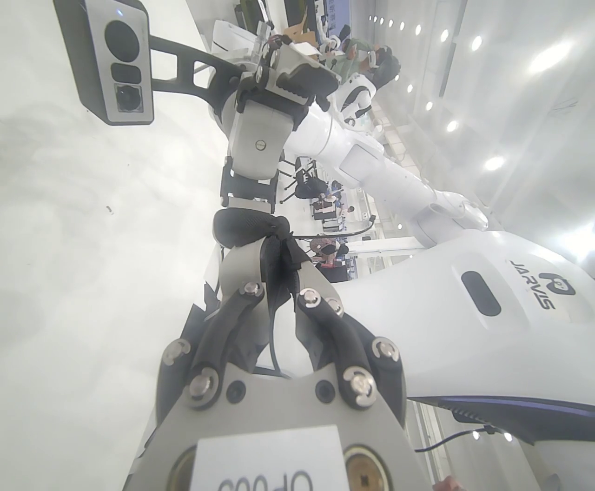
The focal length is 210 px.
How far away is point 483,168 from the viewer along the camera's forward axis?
3.840m

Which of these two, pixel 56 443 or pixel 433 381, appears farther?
pixel 433 381

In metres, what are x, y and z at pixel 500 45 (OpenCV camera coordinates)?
(3.368, -3.120, 3.257)

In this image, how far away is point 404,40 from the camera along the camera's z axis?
5.013 m

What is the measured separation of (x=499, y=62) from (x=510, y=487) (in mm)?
6359

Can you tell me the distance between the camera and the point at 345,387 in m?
0.060

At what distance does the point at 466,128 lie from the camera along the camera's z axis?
13.176 ft

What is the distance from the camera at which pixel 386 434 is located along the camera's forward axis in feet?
0.174

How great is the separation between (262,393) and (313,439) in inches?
0.68

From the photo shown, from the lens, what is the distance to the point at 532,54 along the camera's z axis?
292.6 cm

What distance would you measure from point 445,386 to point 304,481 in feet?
1.207

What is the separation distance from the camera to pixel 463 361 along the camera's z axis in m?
0.281

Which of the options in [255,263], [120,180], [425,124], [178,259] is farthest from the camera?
[425,124]

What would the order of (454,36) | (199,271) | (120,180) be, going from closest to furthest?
1. (120,180)
2. (199,271)
3. (454,36)

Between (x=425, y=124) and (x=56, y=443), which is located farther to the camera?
(x=425, y=124)

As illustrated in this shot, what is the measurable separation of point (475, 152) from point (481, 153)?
0.123 metres

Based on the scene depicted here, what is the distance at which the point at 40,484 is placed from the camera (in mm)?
195

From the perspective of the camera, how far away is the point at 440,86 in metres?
4.379

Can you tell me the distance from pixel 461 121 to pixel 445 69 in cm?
115.5

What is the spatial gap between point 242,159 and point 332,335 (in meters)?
0.147

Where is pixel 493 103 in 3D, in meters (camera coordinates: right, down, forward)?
(3.488, -2.350, 3.482)

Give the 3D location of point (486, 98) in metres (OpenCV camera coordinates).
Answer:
(3.461, -2.515, 3.584)

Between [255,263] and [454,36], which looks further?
[454,36]
